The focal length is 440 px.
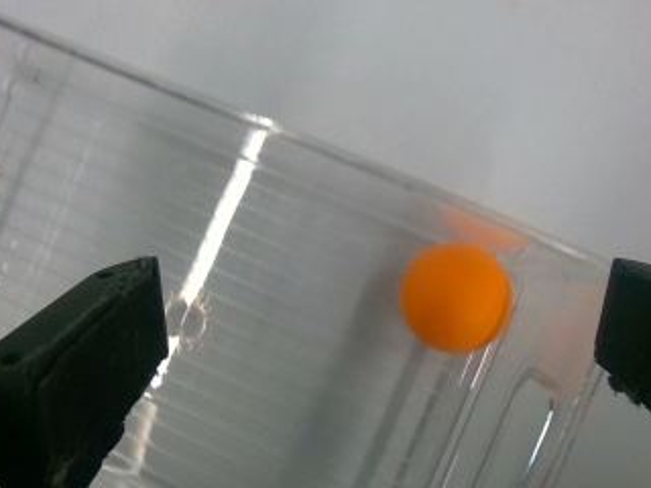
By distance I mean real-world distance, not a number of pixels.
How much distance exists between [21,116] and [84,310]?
197 mm

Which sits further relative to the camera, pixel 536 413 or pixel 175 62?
pixel 175 62

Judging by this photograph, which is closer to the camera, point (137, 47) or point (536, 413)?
point (536, 413)

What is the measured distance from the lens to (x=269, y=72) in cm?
20.2

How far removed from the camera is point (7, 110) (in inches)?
8.54

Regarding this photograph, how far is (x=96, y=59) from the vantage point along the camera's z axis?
0.699ft

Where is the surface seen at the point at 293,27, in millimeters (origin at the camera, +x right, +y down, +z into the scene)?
(-14, -99, 201)

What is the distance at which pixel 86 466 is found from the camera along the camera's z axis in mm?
65

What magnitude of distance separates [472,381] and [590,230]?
8.2 centimetres

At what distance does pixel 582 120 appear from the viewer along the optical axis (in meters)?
0.185

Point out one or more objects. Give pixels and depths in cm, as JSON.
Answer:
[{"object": "orange ball", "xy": [456, 297], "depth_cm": 15.0}]

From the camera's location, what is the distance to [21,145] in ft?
0.706

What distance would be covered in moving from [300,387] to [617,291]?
0.144 metres

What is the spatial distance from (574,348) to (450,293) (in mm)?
76

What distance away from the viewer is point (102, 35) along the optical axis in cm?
21.3

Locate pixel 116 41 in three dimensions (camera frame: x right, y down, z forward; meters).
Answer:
(-0.099, -0.096, 0.212)

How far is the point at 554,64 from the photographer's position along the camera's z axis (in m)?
0.186
